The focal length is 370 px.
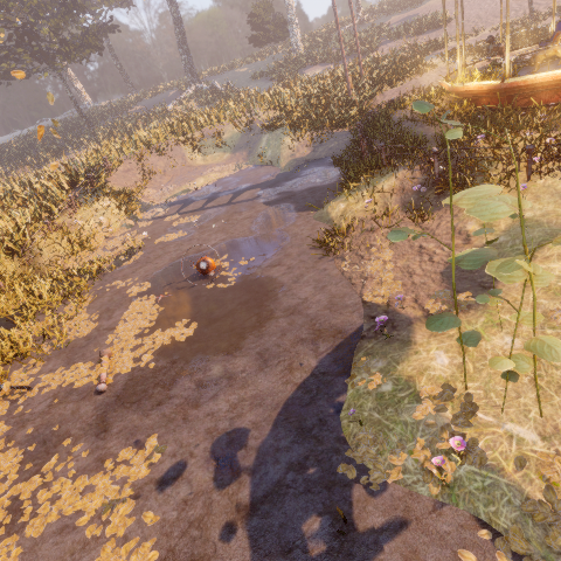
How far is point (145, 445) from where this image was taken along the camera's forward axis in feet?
17.9

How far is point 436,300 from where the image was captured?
6023mm

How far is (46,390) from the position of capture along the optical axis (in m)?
7.31

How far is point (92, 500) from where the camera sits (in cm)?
495

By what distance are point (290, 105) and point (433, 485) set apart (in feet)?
65.3

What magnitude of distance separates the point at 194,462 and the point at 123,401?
83.5 inches

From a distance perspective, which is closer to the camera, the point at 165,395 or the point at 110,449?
the point at 110,449

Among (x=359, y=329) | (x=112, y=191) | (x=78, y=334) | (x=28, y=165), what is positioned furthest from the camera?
(x=28, y=165)

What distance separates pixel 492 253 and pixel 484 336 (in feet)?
6.27

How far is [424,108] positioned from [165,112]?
1632 inches

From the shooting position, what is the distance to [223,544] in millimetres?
4023

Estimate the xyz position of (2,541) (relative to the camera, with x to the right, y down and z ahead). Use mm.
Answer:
(-3428, 3222, 4829)

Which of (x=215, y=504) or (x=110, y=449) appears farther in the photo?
(x=110, y=449)

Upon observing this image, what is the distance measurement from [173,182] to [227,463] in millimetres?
17018

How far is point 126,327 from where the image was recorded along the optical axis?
27.8 ft

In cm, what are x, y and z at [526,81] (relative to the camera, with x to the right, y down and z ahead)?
(697, -566, 1023)

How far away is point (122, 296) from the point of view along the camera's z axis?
10.0 m

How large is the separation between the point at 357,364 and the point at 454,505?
2.15 meters

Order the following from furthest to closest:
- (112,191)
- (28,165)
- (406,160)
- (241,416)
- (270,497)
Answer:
1. (28,165)
2. (112,191)
3. (406,160)
4. (241,416)
5. (270,497)

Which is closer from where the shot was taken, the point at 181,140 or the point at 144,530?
the point at 144,530

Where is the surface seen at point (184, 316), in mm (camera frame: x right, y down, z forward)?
(-2087, 761, 8223)

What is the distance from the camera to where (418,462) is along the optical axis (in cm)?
401

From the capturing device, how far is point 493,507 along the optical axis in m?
3.49
